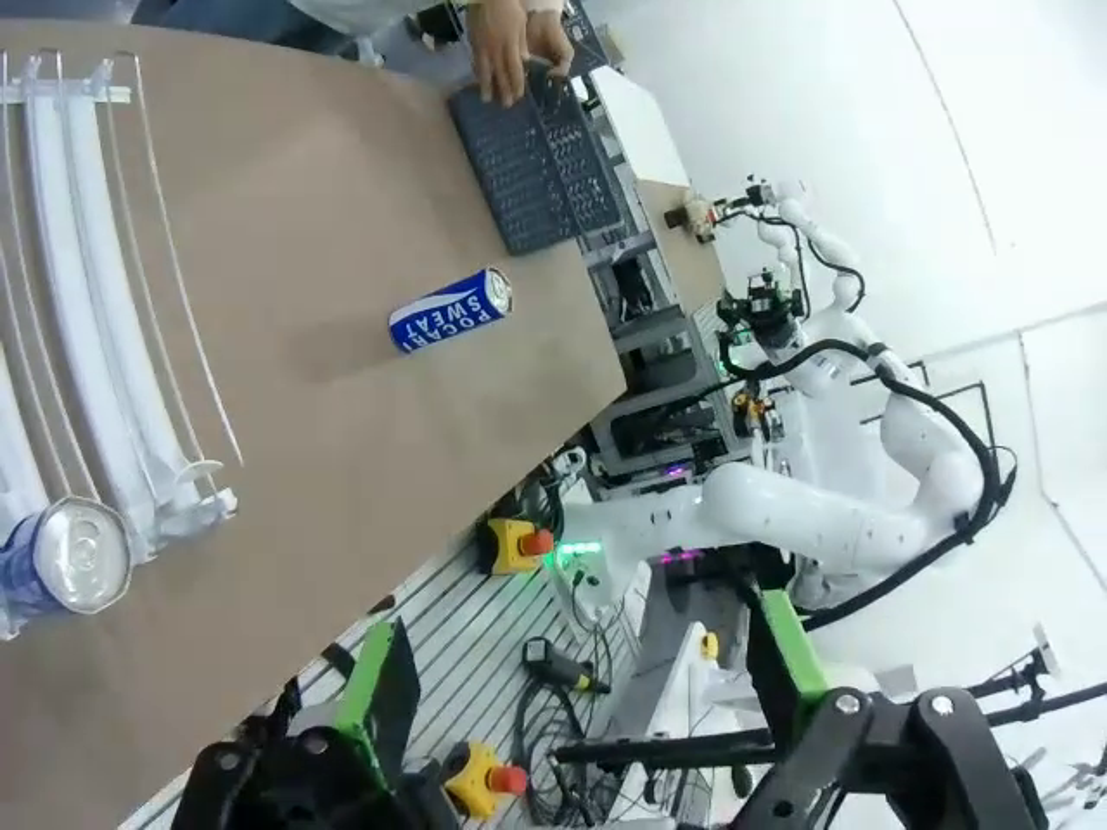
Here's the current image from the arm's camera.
> Rebuilding this photo as paper cutout layers, should the lone can @ (x=450, y=312) be placed behind the dispenser can @ (x=71, y=559)?
yes
> If the robot grabbed at the view's centre and missed the dispenser can @ (x=71, y=559), which way should the next attempt move, left or right?
left
> After img = np.fliplr(img), which side of the dispenser can @ (x=71, y=559) is the lone can @ (x=450, y=312) on, left or right?
left
